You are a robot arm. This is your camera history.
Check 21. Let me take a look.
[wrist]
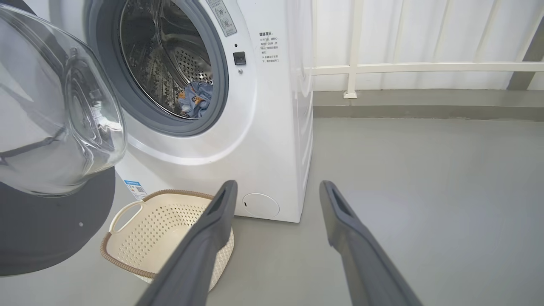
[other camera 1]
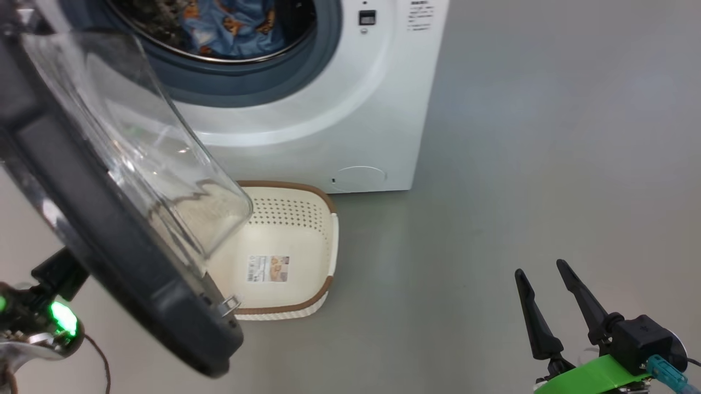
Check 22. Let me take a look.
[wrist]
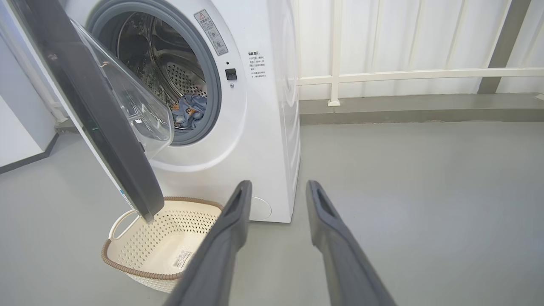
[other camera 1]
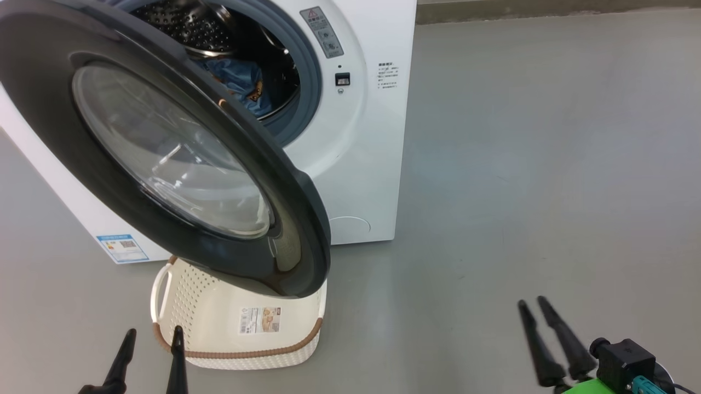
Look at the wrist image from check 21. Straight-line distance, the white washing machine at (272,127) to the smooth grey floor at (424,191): 519 mm.
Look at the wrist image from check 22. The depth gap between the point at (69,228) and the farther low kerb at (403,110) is 204 mm.
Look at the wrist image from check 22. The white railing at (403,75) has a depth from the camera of 916 mm.
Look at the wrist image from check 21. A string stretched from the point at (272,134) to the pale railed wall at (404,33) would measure 763 mm.
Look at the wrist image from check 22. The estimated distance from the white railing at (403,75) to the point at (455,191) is 541 mm.
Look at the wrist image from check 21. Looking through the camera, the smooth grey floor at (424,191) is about 605 mm away.
